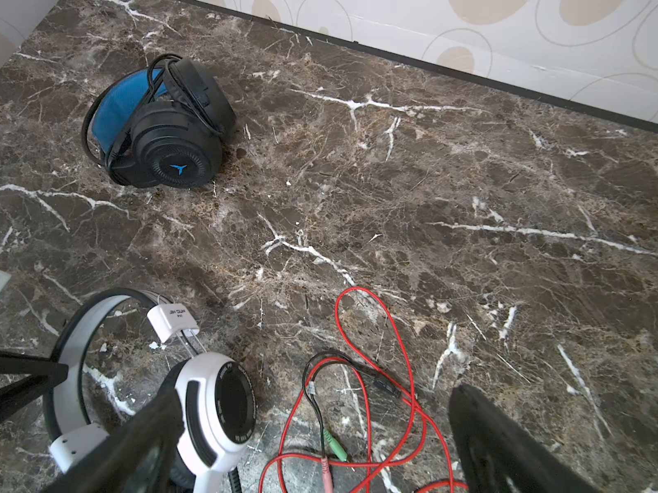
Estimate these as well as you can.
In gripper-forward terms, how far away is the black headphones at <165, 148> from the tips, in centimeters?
26.1 cm
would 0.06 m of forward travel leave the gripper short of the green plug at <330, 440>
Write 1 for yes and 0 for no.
1
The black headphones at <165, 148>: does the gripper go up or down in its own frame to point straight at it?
up
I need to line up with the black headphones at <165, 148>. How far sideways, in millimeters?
left: 165 mm
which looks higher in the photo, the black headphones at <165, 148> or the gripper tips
the black headphones at <165, 148>
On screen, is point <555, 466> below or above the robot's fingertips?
below
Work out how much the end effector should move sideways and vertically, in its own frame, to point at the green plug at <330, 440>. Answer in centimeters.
right: 1.6 cm; down: 21.2 cm
